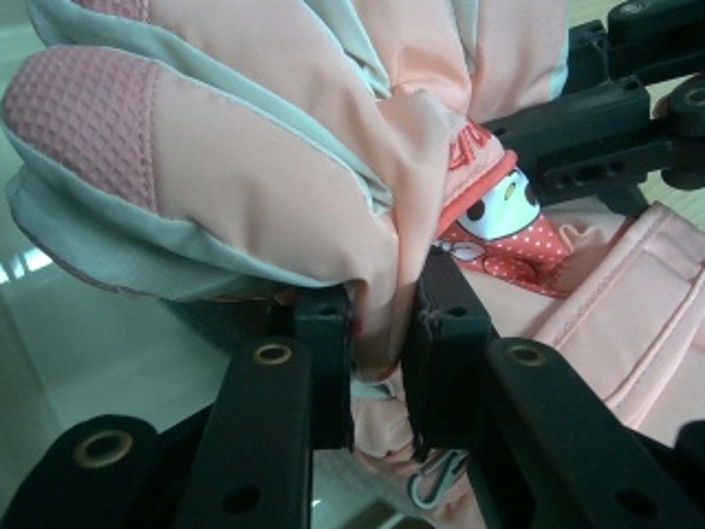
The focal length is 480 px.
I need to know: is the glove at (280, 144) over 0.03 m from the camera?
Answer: yes
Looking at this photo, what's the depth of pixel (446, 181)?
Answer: 0.083 m
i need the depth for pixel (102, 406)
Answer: 0.155 m
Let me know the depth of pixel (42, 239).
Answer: 0.073 m
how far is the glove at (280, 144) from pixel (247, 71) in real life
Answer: 0.013 m
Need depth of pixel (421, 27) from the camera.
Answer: 0.088 m
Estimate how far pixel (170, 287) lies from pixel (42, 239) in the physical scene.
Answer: 0.021 m
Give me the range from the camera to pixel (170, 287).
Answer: 0.080 m
